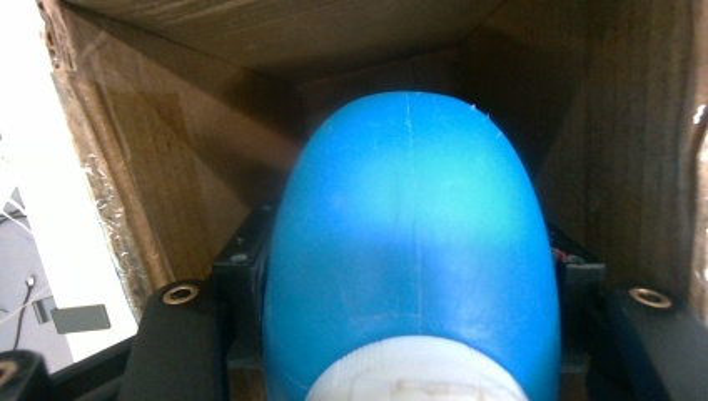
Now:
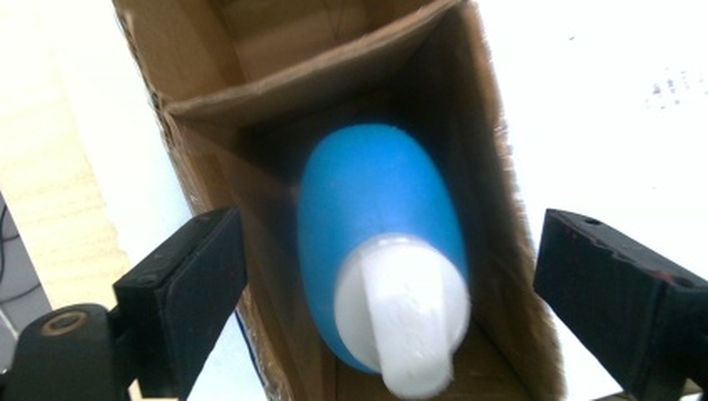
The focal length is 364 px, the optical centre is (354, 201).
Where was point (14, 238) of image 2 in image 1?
hidden
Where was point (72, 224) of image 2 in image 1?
[48, 166]
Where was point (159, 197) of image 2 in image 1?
hidden
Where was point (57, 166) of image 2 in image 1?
[35, 97]
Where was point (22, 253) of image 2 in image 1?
hidden
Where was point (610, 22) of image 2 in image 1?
out of view
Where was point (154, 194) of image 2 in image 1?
hidden
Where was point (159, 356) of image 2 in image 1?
on the gripper
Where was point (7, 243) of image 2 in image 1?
hidden
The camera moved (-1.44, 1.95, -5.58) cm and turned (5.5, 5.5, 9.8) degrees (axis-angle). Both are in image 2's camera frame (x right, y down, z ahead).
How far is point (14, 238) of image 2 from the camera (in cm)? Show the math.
In image 1: hidden, so can't triangulate
Depth by eye ≈ 93.5 cm
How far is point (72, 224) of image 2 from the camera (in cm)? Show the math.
In image 1: (48, 166)
Lens distortion: small
Without the rotation = (48, 166) rotated by (-5.5, -5.5, -9.8) degrees = (-16, 260)
Shift in x = -16 - 72 = -88 px
Pixels from centre = -16 - 354 = -370 px
Depth = (focal length · move right - pixels from centre · move ahead) / shift = (364 · (-1.44) - (-370) · (-5.58)) / (-88) = (-524.16 - 2064.6) / (-88) = -2588.76 / (-88) = 29.4 cm
